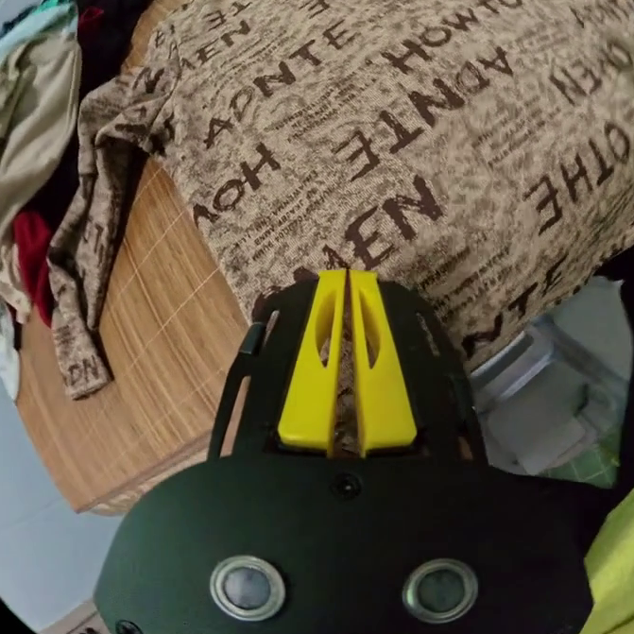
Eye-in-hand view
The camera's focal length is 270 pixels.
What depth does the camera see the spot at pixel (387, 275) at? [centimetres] Seen from the camera, the spot at pixel (387, 275) lies at a depth of 20.3 cm.
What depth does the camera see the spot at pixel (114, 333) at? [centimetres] Seen from the camera, the spot at pixel (114, 333) lies at a depth of 32.7 cm.
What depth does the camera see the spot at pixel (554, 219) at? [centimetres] Seen from the camera, the spot at pixel (554, 219) lies at a depth of 15.4 cm.
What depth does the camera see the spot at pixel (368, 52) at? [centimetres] Seen from the camera, the spot at pixel (368, 52) lies at a depth of 17.3 cm.
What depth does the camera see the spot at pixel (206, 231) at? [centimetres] Seen from the camera, the spot at pixel (206, 231) lies at a depth of 24.1 cm.
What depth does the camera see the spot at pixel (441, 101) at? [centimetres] Seen from the camera, the spot at pixel (441, 101) lies at a depth of 16.3 cm.
